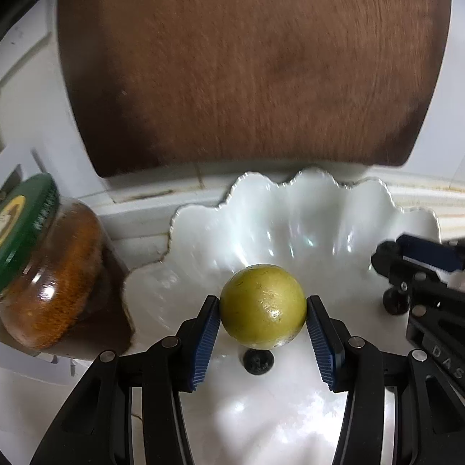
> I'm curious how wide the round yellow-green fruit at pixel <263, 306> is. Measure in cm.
4.3 cm
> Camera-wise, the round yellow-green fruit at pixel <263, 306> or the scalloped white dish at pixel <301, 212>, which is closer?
the round yellow-green fruit
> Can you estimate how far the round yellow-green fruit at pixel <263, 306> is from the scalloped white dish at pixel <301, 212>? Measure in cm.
11.4 cm
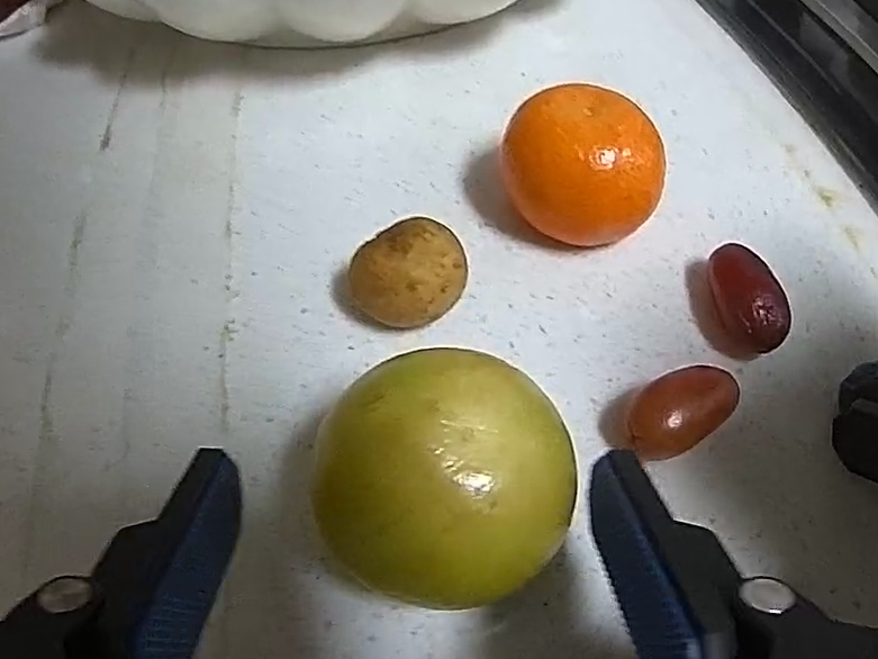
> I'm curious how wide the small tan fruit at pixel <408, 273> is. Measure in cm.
3.1 cm
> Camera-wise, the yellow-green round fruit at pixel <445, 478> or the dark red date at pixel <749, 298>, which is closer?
the yellow-green round fruit
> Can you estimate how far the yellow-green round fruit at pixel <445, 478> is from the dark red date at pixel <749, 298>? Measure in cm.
10.0 cm
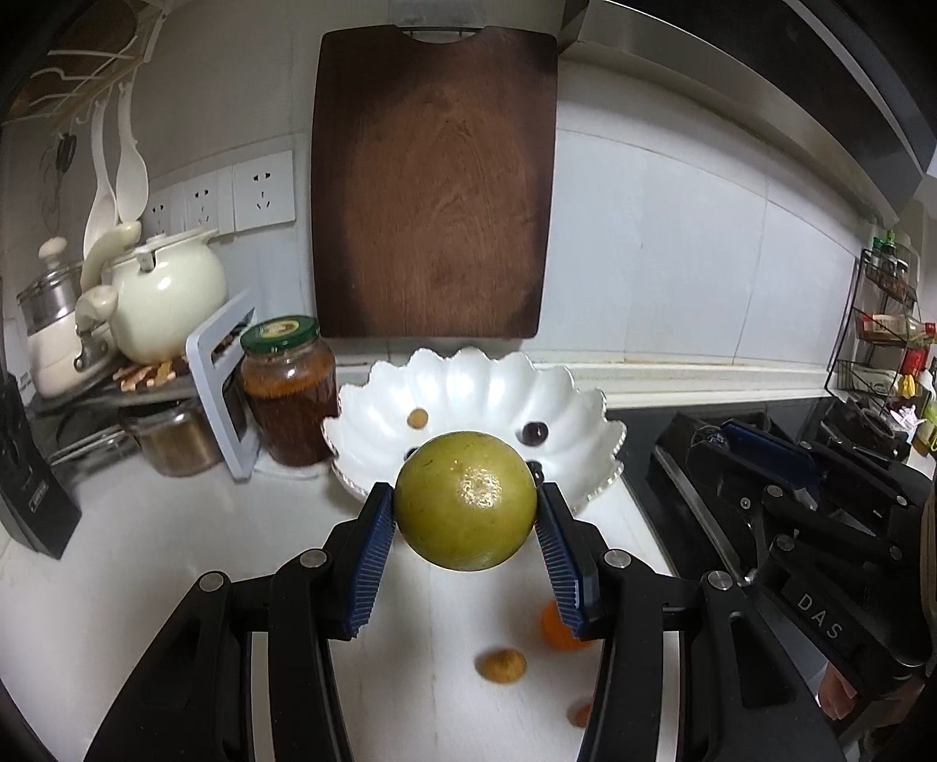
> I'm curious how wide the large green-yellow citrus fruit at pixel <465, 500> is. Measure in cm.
4.4 cm
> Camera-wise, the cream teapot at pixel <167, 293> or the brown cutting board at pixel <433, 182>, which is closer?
the cream teapot
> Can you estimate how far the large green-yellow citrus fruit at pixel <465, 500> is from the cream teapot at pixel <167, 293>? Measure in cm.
35.9 cm
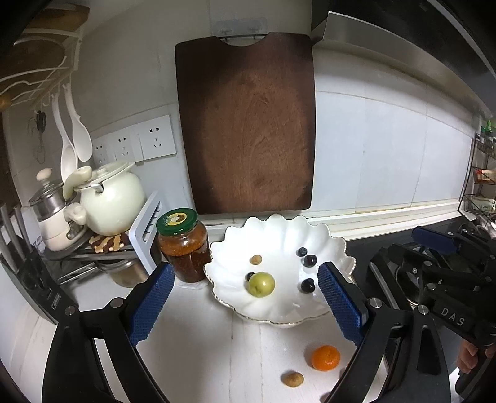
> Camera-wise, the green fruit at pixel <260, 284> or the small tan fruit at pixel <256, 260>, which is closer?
the green fruit
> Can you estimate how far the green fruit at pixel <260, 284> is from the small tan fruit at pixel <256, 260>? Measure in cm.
9.3 cm
